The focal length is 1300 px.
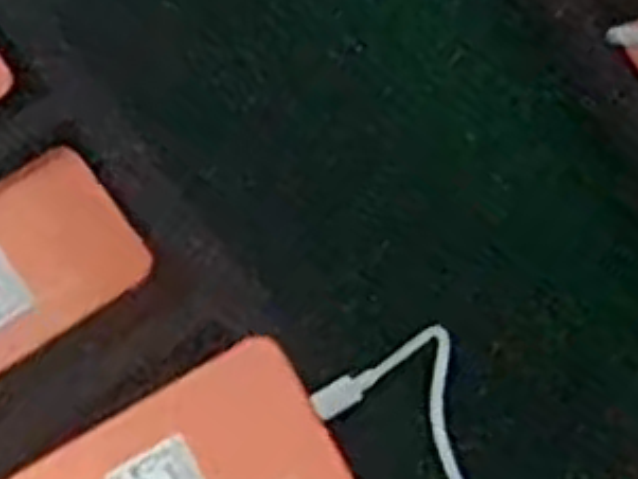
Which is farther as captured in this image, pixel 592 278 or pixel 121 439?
pixel 592 278

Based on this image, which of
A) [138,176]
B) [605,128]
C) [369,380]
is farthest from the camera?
[605,128]

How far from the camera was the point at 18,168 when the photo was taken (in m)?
0.58

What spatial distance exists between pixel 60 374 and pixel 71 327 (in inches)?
0.82

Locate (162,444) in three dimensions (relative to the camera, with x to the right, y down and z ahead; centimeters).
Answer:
(-6.1, 8.0, 51.0)

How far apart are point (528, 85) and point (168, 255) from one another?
0.20 meters

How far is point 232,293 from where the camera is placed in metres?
0.55

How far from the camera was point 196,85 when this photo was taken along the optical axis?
59.2 centimetres

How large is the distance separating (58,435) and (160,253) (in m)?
0.09

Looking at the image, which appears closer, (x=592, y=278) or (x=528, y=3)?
(x=592, y=278)

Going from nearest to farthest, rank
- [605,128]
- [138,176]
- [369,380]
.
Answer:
[369,380] < [138,176] < [605,128]

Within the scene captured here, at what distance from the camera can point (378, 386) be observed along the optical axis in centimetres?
50.3

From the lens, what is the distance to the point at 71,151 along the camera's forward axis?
583 mm

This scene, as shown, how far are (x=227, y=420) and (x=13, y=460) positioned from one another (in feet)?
0.29

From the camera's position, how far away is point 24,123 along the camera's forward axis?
58.8 centimetres

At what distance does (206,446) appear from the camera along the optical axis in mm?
510

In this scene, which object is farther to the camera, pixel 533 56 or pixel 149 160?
pixel 533 56

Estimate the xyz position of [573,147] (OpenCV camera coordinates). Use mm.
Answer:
(123, -45, 623)

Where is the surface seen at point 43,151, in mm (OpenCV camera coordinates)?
(-121, -38, 584)

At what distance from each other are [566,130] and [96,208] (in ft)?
0.75

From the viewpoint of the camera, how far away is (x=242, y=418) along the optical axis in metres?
0.51

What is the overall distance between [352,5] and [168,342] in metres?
0.19
